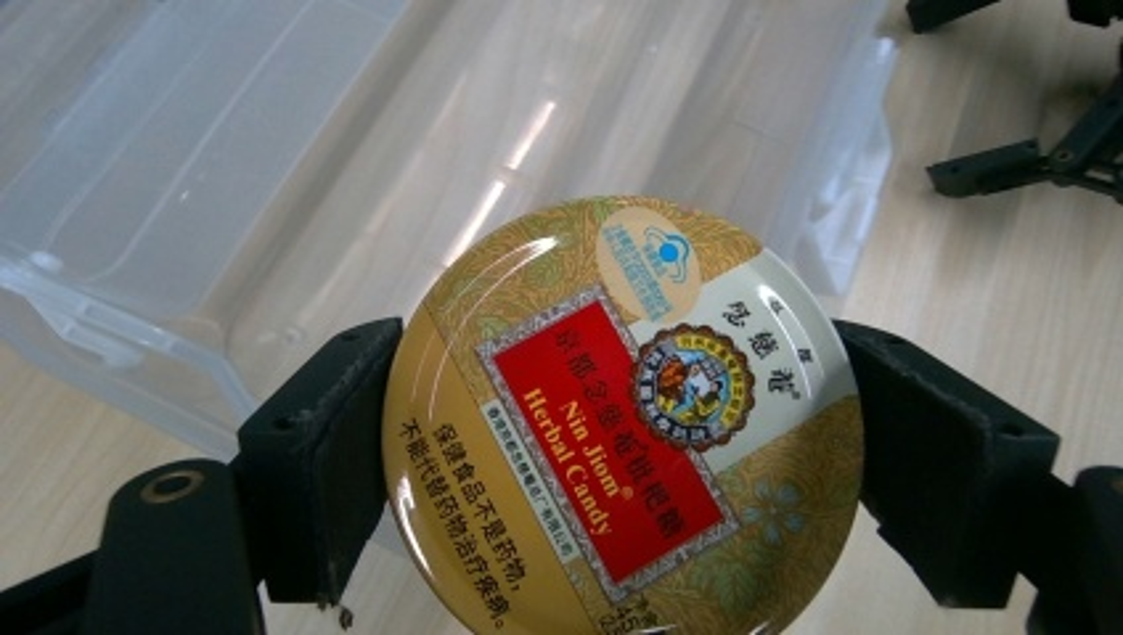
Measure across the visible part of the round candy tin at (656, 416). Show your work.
Real span ≈ 6.6 cm
Edge pixels: (385, 416), (859, 416)
Span in pixels = 859 - 385 = 474 px
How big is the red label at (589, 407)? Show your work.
Real span ≈ 3.4 cm
Edge pixels: (547, 330), (668, 550)
Span in pixels = √((668 - 547)² + (550 - 330)²) = 251 px
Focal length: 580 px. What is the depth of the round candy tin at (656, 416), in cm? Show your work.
Depth = focal length × real span / span in pixels = 580 × 6.6 / 474 = 8.1 cm
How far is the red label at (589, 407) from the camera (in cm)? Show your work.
Depth = focal length × real span / span in pixels = 580 × 3.4 / 251 = 7.9 cm
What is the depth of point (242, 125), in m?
0.27
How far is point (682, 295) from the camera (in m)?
0.08
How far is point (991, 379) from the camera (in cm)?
25.1
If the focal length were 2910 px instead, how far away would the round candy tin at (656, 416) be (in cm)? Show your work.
Depth = focal length × real span / span in pixels = 2910 × 6.6 / 474 = 40.5 cm
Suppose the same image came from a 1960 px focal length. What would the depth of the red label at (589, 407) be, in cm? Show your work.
Depth = focal length × real span / span in pixels = 1960 × 3.4 / 251 = 26.5 cm
